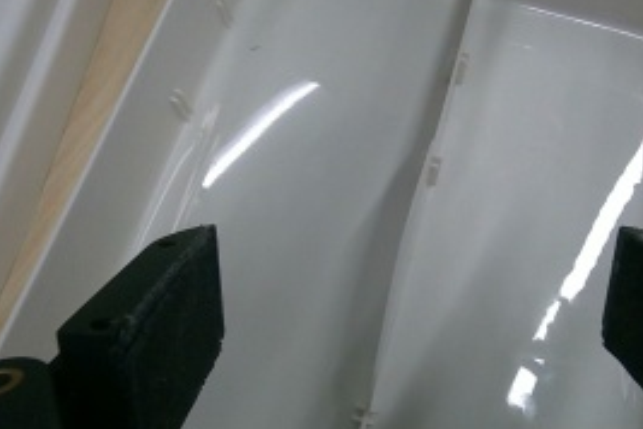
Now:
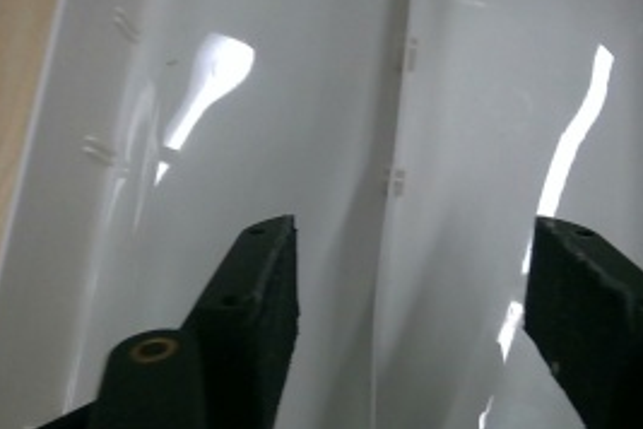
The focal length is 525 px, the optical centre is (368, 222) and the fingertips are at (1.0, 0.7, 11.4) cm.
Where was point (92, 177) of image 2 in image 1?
[169, 129]
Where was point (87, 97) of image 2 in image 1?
[183, 58]
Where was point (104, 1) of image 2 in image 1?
out of view
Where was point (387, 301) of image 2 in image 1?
[402, 299]
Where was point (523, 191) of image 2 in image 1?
[545, 205]
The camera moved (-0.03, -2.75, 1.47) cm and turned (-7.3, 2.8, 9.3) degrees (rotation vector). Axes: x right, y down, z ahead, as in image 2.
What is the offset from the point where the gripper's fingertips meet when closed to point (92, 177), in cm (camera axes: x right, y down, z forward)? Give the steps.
Match in image 1: (169, 129)
Lens distortion: small
With the camera's turn undone = (169, 129) rotated by (7.3, -2.8, -9.3) degrees = (114, 93)
Shift in y = 93 − 177 = -84 px
Pixels from centre = 93 − 222 = -129 px
Depth = (focal length × move down − pixels from centre × move ahead) / shift = (525 × (-2.75) − (-129) × 1.47) / (-84) = (-1443.75 − (-189.63)) / (-84) = -1254.12 / (-84) = 14.9 cm
Right of the camera = (x − centre x) × depth / focal length = (92 − 368) × 14.9 / 525 = -7.8 cm
Down from the camera = (y − centre y) × depth / focal length = (177 − 222) × 14.9 / 525 = -1.3 cm
From the fingertips = (right, down, depth) − fingertips = (-7.8, -1.3, 14.9) − (1.0, 0.7, 11.4) = (-8.8, -2.0, 3.5) cm
Would closing now pinch that exact spot? no
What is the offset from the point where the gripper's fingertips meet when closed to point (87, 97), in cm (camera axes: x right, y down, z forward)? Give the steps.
Match in image 1: (183, 58)
Lens distortion: small
With the camera's turn undone = (183, 58) rotated by (7.3, -2.8, -9.3) degrees = (113, 14)
Shift in y = 14 − 97 = -83 px
Pixels from centre = 14 − 222 = -208 px
Depth = (focal length × move down − pixels from centre × move ahead) / shift = (525 × (-2.75) − (-208) × 1.47) / (-83) = (-1443.75 − (-305.76)) / (-83) = -1137.99 / (-83) = 13.7 cm
Right of the camera = (x − centre x) × depth / focal length = (87 − 368) × 13.7 / 525 = -7.3 cm
Down from the camera = (y − centre y) × depth / focal length = (97 − 222) × 13.7 / 525 = -3.3 cm
From the fingertips = (right, down, depth) − fingertips = (-7.3, -3.3, 13.7) − (1.0, 0.7, 11.4) = (-8.3, -4.0, 2.3) cm
Would closing now pinch that exact spot? no
